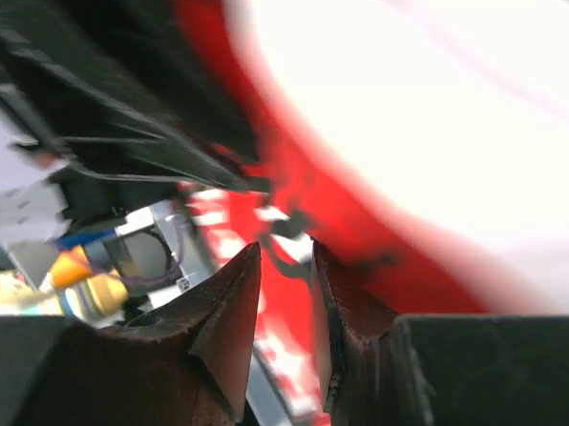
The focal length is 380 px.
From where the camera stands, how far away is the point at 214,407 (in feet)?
0.251

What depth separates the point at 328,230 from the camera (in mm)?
146

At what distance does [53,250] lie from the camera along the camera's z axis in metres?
1.143

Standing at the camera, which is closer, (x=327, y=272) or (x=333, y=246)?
(x=327, y=272)

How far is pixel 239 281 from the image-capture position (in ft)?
0.343

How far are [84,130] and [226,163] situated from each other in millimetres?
59

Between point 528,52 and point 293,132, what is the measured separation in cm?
8.6

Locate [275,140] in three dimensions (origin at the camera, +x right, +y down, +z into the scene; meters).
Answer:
(-0.004, -0.030, 0.155)

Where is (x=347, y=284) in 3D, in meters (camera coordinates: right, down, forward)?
(0.017, 0.019, 0.100)

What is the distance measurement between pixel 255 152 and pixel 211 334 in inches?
4.01

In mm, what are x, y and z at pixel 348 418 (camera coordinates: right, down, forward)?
(11, 36, 66)

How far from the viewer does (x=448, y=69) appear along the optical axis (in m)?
0.095

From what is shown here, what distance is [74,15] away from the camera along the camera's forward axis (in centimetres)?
12.6

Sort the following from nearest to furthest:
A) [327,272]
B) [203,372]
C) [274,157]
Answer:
[203,372], [327,272], [274,157]

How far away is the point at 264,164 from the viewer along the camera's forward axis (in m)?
0.163

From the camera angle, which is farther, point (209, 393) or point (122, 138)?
point (122, 138)

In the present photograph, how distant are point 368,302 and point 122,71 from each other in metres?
0.114

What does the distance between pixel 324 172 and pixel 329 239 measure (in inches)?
1.05

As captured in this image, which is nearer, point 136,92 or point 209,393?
point 209,393

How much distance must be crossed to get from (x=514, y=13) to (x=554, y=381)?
0.078 metres

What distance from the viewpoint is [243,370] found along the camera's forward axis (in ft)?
0.364

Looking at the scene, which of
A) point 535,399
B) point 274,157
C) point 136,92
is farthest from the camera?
point 274,157

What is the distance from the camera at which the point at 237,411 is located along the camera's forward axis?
3.95 inches
